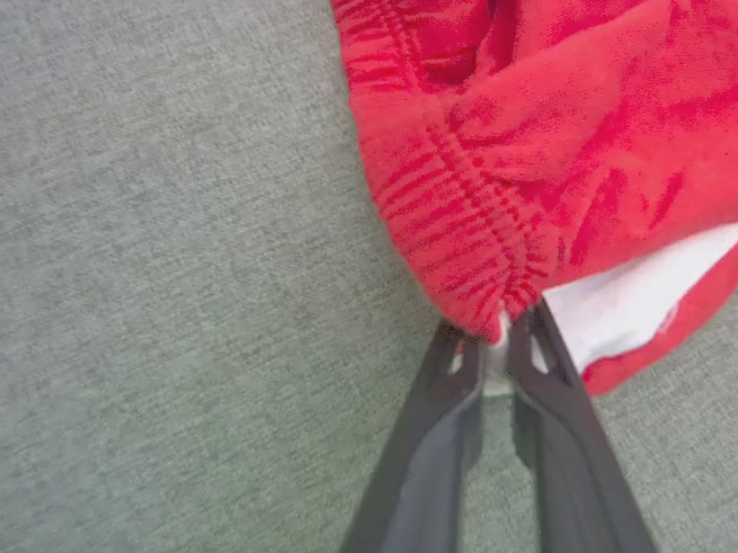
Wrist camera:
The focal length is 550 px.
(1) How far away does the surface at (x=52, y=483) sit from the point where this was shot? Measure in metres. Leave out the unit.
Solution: 0.122
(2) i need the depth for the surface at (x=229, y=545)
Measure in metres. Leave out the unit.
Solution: 0.119
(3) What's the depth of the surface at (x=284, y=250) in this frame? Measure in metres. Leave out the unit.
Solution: 0.132
